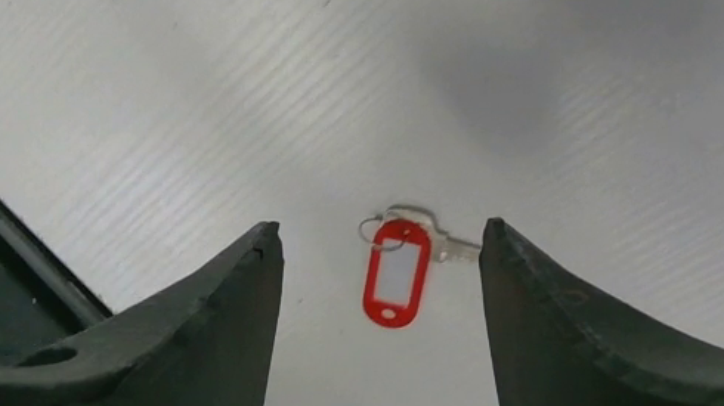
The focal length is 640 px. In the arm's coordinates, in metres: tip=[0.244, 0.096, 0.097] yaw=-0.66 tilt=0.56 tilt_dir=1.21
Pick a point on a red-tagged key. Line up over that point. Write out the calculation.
Red-tagged key: at (404, 242)
Spot straight below the gripper: (424, 132)
Error right in the image: about -0.007 m
Error up in the image: about -0.043 m
Image right, in the arm's axes = (cos(yaw), sin(yaw)) = (cos(-0.66), sin(-0.66)) = (0.790, -0.613)
Image up, in the arm's axes = (-sin(yaw), cos(yaw)) = (0.613, 0.790)
Move = error right * image right + error up * image up = -0.007 * (0.790, -0.613) + (-0.043) * (0.613, 0.790) = (-0.032, -0.030) m
Goal = tip + move = (0.244, 0.096) + (-0.032, -0.030) = (0.212, 0.066) m
Distance to move = sqrt((-0.032)^2 + (-0.030)^2) = 0.044 m
Already lined up (within 0.02 m)? 0.044 >= 0.02, so no
